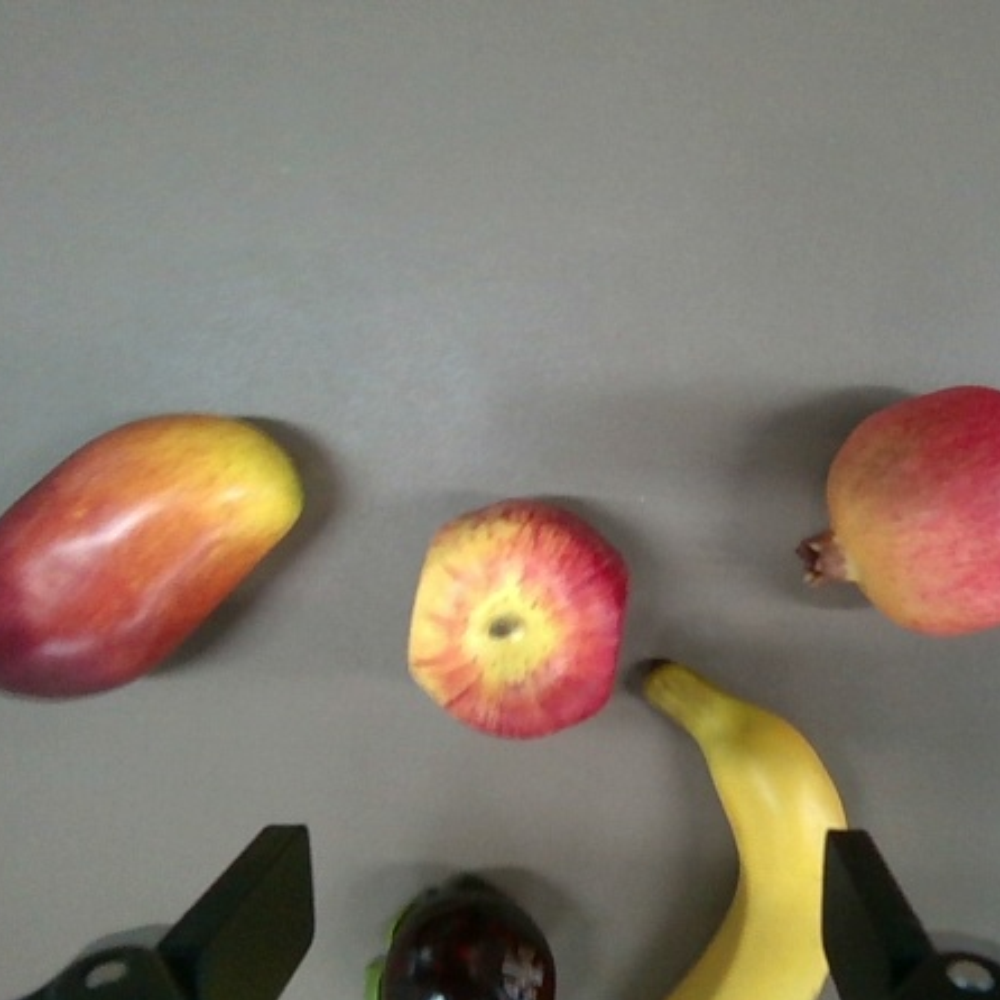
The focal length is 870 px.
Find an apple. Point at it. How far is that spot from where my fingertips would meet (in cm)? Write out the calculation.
Where the fingertips would meet: pixel (567, 876), depth: about 16.4 cm
Apple: pixel (516, 617), depth: about 24.6 cm
Ahead = object depth - fingertip depth = 24.6 - 16.4 = 8.2 cm
Right of the fingertips: about -1.9 cm
Down from the fingertips: about -4.2 cm
Total distance = sqrt(ahead^2 + right^2 + down^2) = sqrt(8.2^2 + (-1.9)^2 + (-4.2)^2) = 9.4 cm
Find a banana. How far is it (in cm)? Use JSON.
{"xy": [745, 996], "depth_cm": 28.9}
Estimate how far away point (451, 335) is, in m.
0.30
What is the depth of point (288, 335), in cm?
29.6
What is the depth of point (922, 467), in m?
0.24
